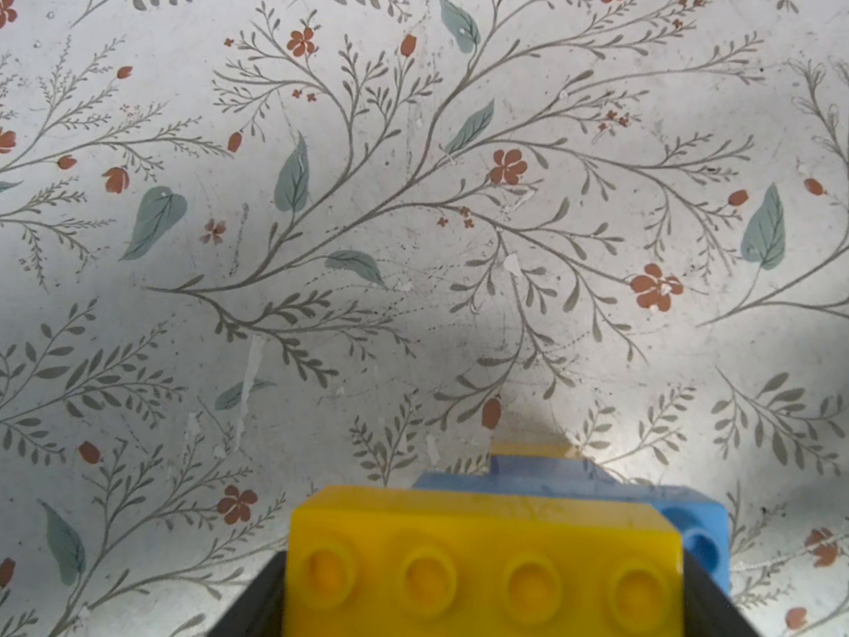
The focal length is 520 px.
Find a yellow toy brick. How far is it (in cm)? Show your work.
Position in the image: (481, 616)
Opposite edges: (285, 607), (681, 631)
Size in the image = sqrt((681 - 285)^2 + (631 - 607)^2) = 397 px
Real size ≈ 6.0 cm
Depth = focal length * real size / size in the image = 520 * 6.0 / 397 = 7.9 cm
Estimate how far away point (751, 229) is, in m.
0.210
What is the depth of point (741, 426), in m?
0.197
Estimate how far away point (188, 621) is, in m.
0.191
